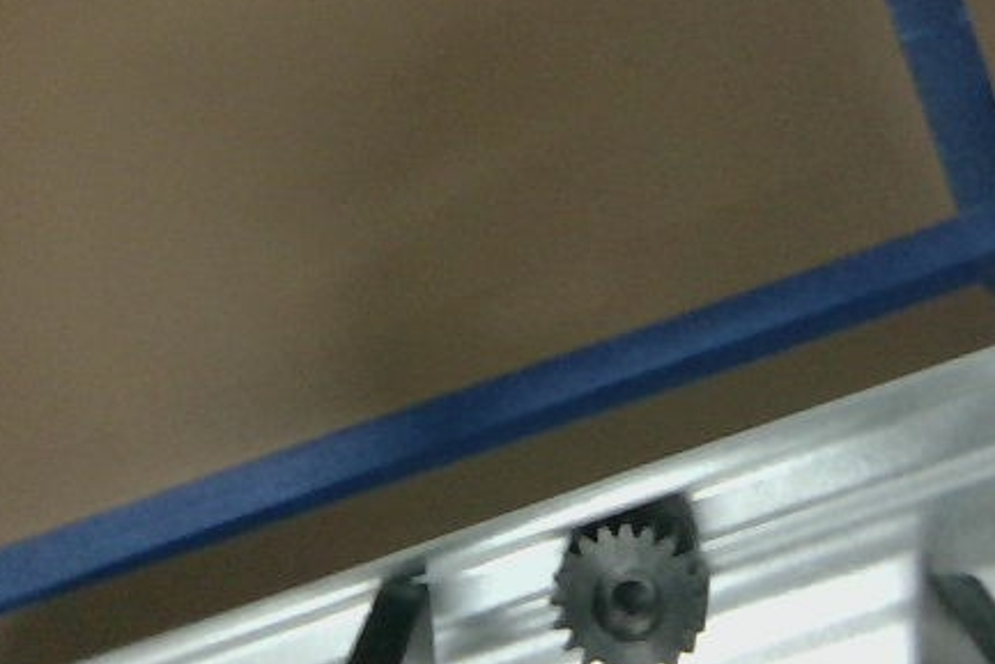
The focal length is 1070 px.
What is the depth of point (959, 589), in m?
0.144
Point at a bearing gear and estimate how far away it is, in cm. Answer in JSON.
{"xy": [628, 596], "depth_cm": 15.2}
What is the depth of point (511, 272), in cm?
15.8
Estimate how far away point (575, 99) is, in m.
0.155
